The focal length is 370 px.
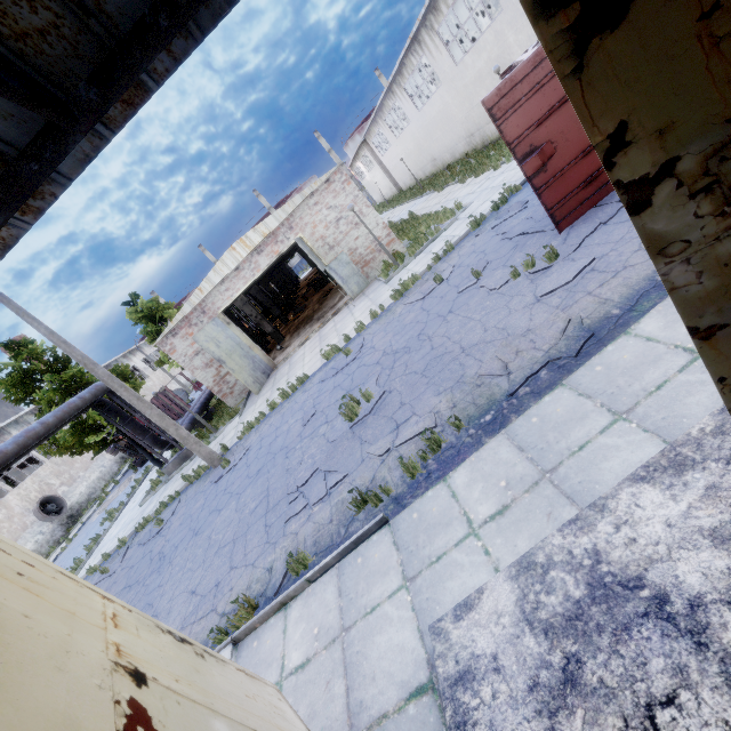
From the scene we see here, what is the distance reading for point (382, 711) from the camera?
3393 millimetres

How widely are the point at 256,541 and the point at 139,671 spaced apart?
211 inches

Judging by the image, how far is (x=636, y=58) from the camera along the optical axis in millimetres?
1672

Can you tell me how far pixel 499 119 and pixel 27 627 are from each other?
9.01m

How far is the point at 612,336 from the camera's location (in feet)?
15.7

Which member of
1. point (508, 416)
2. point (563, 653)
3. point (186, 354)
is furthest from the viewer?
point (186, 354)

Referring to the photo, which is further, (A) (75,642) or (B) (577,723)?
(B) (577,723)

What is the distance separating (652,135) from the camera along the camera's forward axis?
5.96 ft

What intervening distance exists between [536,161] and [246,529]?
9.71m

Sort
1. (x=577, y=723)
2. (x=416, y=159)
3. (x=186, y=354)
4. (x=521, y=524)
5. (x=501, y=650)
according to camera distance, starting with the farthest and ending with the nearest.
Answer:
(x=416, y=159) > (x=186, y=354) > (x=521, y=524) > (x=501, y=650) > (x=577, y=723)

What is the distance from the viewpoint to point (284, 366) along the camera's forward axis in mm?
18484

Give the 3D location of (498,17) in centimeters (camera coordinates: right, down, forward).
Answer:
(606, -1585, 1666)

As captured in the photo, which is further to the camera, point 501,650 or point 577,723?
point 501,650

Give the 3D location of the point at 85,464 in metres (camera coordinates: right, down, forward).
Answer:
(-27.14, 9.56, 35.38)

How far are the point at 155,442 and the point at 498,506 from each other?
60.2 ft

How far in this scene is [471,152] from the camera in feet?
88.2

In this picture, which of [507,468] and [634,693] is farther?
[507,468]

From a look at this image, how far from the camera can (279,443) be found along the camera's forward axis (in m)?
10.7

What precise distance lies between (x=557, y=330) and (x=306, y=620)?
5444 mm

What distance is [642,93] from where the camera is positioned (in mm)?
1734

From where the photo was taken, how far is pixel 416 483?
5328mm

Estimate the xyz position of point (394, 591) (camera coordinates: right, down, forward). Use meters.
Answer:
(0.34, 2.62, 4.25)

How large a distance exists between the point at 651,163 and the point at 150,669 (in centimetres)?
422
